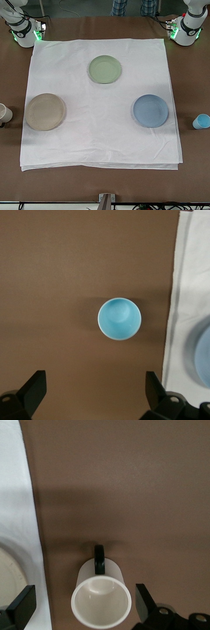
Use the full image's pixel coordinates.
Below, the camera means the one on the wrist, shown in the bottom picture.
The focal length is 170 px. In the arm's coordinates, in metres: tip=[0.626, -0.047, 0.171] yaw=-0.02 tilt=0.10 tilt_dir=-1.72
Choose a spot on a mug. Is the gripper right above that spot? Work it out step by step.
Mug: pixel (101, 601)
Spot straight below the gripper: (91, 536)
Offset right in the picture: about 0.019 m
Offset up in the picture: about -0.130 m
Picture right, in the arm's axes = (cos(yaw), sin(yaw)) = (cos(-0.02), sin(-0.02)) = (1.000, -0.020)
Picture up, in the arm's axes = (-sin(yaw), cos(yaw)) = (0.020, 1.000)
Move = offset right * picture right + offset up * picture up = 0.019 * (1.000, -0.020) + (-0.130) * (0.020, 1.000) = (0.016, -0.130) m
Target = tip + move = (0.626, -0.047) + (0.016, -0.130) = (0.642, -0.177) m
Distance to move = sqrt(0.016^2 + (-0.130)^2) = 0.131 m
Lined up (within 0.02 m)? 0.131 >= 0.02, so no
